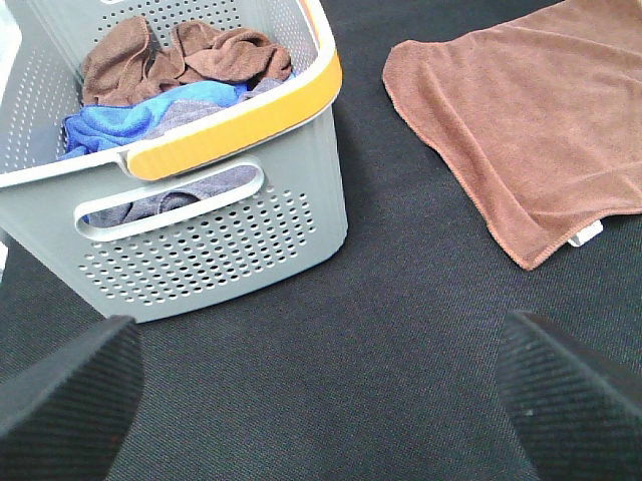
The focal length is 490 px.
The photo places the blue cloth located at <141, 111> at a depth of 49 cm.
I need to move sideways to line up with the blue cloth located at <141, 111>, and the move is 17 cm to the left.
